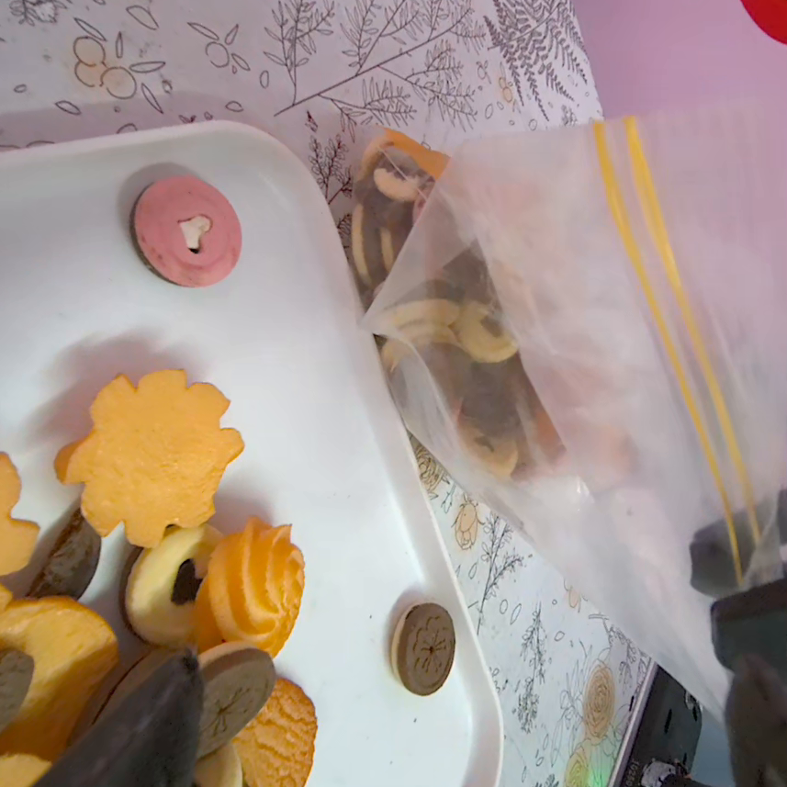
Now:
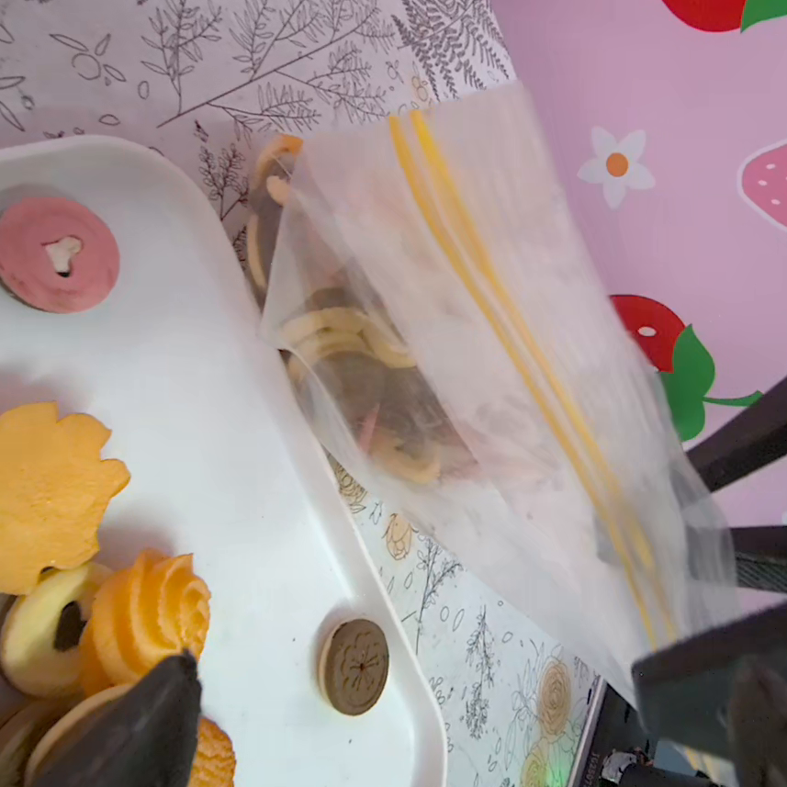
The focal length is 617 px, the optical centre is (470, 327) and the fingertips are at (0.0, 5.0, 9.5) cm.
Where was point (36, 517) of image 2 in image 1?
[164, 477]
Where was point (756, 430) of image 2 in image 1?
out of view
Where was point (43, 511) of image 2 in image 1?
[170, 471]
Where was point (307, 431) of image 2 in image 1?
[394, 416]
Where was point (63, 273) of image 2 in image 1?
[194, 249]
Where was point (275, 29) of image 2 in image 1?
[380, 26]
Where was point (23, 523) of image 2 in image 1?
[153, 482]
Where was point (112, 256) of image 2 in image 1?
[235, 236]
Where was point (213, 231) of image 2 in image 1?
[322, 218]
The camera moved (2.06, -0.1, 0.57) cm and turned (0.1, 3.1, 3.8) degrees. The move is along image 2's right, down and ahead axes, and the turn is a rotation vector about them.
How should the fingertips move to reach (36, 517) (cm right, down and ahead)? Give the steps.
Same point in image 1: (164, 477)
Lens distortion: small
Without the rotation = (164, 477) rotated by (-0.1, -3.1, -3.8) degrees = (132, 504)
Parallax in x = 132 - 36 = 96 px
Pixels from centre = 132 - 470 = -338 px
Depth = (focal length * move right - pixels from centre * move ahead) / parallax = (617 * 2.06 - (-338) * 0.57) / 96 = (1271.02 - (-192.66)) / 96 = 1463.68 / 96 = 15.2 cm
Right of the camera ≈ -10.7 cm
Down from the camera ≈ 4.3 cm
Offset = (right, down, depth) - fingertips = (-10.7, 4.3, 15.2) - (0.0, 5.0, 9.5) = (-10.7, -0.7, 5.7) cm
Between the fingers? no
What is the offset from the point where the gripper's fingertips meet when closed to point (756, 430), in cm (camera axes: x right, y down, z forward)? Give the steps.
Same point in image 1: out of view, so can't triangulate
Depth ≈ 14.8 cm
Right of the camera ≈ 6.9 cm
Down from the camera ≈ 2.3 cm
Offset = (right, down, depth) - fingertips = (6.9, 2.3, 14.8) - (0.0, 5.0, 9.5) = (6.9, -2.7, 5.3) cm
Between the fingers? no
